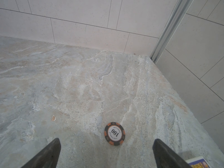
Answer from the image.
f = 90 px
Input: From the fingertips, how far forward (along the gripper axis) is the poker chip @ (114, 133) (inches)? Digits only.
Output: 2.4
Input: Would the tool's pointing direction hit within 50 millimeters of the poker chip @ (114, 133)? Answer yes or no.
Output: no
